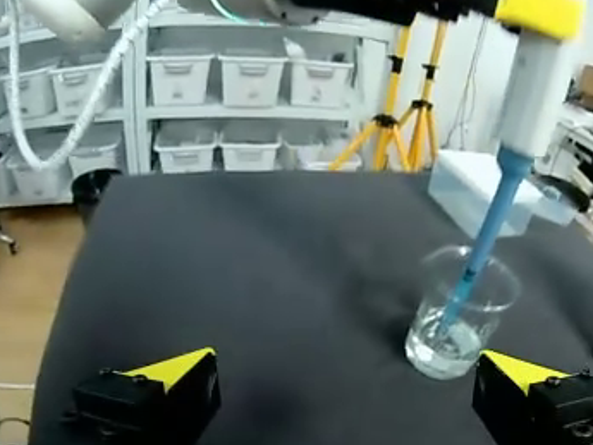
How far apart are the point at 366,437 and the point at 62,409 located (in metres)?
0.206

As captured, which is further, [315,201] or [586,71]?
[586,71]

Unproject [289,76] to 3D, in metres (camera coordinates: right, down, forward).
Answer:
(-0.046, -0.668, 1.573)

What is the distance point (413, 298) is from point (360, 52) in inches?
74.51

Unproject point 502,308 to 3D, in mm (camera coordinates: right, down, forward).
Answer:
(125, 53, 191)

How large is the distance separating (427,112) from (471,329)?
1.834 meters

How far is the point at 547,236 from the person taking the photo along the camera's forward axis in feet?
1.399

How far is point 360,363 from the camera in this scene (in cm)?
25.1

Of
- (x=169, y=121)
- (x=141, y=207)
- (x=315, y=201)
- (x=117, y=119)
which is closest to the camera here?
(x=141, y=207)

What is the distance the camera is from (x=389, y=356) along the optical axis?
25.6 centimetres

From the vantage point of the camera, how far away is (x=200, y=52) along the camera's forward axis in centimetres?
153.4

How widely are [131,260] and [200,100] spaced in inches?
54.19

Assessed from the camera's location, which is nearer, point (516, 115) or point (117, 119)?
point (516, 115)

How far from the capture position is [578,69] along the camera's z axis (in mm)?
2237

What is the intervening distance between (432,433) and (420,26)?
7.365ft

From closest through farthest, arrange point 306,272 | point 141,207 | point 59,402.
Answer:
1. point 59,402
2. point 306,272
3. point 141,207

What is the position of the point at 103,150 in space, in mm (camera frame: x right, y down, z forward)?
(-948, -347, 1570)

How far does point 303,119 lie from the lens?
6.361 ft

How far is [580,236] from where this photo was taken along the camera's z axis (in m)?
0.433

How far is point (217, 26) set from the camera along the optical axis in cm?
164.6

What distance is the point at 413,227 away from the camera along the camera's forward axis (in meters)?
0.416

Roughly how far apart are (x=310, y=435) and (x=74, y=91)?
1.652 meters

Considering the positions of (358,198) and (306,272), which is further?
(358,198)
